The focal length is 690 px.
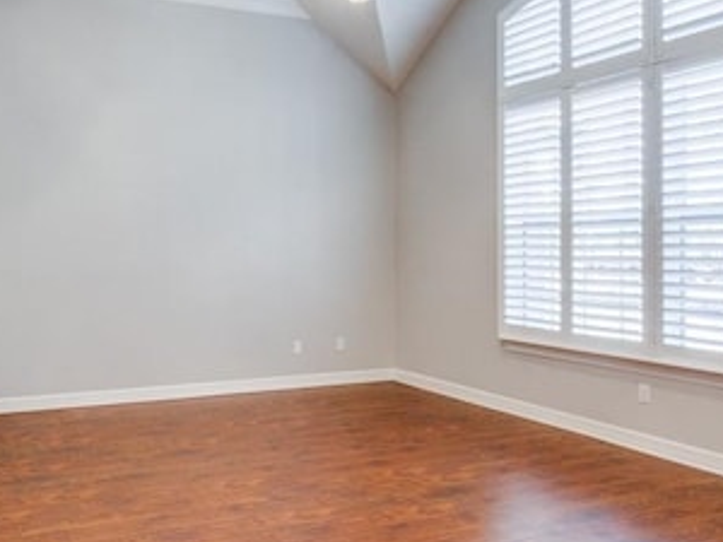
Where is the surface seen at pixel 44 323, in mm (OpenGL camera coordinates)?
(-2454, -417, -5004)

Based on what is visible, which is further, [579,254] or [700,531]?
[579,254]

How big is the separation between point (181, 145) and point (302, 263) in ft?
4.95

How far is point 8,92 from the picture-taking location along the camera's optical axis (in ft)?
15.7

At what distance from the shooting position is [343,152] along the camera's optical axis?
6416 mm

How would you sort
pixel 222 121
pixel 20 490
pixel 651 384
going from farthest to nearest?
1. pixel 222 121
2. pixel 651 384
3. pixel 20 490

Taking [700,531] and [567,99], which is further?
[567,99]

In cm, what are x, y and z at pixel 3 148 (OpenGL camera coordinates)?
(-271, 93, -479)

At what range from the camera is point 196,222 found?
5.66 metres

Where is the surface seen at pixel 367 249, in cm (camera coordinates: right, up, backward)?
(1, 21, -658)

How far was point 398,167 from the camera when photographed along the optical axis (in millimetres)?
6683

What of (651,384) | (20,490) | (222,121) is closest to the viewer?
(20,490)

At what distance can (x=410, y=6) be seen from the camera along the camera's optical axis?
5.74m

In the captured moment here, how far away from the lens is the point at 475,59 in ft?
19.2

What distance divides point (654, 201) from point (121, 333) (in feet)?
12.6

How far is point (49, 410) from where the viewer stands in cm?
497

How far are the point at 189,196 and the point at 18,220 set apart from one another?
1404 mm

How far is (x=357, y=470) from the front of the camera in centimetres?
408

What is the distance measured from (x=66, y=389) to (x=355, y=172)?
3.20 metres

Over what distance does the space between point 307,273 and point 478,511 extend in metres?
3.08

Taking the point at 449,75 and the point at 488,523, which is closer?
the point at 488,523

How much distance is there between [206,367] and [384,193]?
234cm

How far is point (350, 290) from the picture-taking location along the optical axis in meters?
6.49
